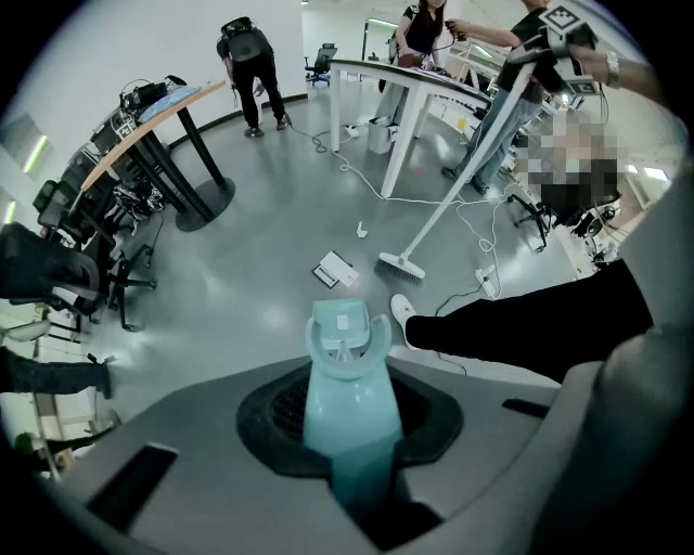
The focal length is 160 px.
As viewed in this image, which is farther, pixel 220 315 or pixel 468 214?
pixel 468 214

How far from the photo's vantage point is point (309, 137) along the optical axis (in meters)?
1.368

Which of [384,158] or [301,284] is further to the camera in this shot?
[384,158]

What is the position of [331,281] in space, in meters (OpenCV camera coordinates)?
(-0.083, 0.029, 0.858)

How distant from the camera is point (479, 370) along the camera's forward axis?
73.0 cm

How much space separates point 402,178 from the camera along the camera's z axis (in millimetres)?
1196

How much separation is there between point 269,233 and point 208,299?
1.744 feet

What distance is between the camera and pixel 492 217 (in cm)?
115.2

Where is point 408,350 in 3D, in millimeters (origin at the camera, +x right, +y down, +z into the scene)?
(309, 380, 756)

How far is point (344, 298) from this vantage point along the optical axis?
827 mm

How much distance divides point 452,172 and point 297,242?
152.5 centimetres

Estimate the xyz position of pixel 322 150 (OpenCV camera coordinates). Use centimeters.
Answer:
(-22.5, -115.8, 127.9)

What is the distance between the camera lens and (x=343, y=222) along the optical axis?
0.994m

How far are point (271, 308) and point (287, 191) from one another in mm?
830

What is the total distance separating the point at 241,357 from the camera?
68.2 cm

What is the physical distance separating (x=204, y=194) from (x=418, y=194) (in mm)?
1751

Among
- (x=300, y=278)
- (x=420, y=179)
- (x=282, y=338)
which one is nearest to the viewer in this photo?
(x=282, y=338)

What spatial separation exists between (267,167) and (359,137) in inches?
39.58

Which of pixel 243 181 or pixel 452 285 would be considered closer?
pixel 452 285

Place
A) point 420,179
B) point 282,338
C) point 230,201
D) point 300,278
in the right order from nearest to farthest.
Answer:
point 282,338 → point 300,278 → point 230,201 → point 420,179

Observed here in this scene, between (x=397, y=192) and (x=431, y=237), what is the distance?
1.433 ft

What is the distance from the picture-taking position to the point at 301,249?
2.986ft

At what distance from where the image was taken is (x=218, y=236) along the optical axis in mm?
906
